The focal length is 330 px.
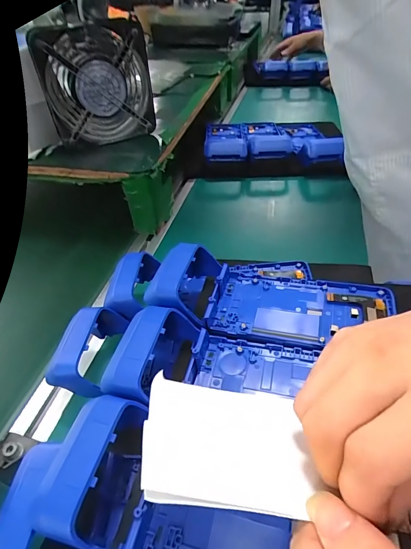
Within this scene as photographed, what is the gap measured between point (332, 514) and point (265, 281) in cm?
22.9

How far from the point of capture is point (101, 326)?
0.354 metres

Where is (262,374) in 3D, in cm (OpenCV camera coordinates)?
(4.7, 8.2, 27.3)

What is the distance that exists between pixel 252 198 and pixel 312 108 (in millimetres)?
578

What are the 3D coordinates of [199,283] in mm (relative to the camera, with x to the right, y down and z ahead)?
(-7, 11, 394)

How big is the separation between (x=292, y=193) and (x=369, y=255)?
0.569ft

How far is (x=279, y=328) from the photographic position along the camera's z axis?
0.994 ft

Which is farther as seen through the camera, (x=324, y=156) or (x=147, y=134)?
(x=324, y=156)

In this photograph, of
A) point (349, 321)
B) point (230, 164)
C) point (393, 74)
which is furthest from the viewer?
point (230, 164)

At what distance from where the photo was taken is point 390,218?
52.9 centimetres

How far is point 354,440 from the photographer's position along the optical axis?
0.437 ft

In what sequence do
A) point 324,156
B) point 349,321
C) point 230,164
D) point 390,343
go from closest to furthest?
point 390,343, point 349,321, point 324,156, point 230,164

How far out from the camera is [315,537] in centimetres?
13.4

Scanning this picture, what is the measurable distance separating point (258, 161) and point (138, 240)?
321 millimetres

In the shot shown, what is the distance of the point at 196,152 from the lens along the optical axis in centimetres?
71.8

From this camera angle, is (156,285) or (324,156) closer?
(156,285)

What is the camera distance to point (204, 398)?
19.7 cm

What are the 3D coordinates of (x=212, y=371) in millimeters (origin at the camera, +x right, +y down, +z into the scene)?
(6, 82, 282)

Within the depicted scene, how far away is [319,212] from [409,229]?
0.142 metres

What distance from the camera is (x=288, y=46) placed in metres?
1.183

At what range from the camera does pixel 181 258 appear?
32.6 centimetres

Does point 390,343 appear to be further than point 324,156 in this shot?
No

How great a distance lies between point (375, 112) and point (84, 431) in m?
0.501
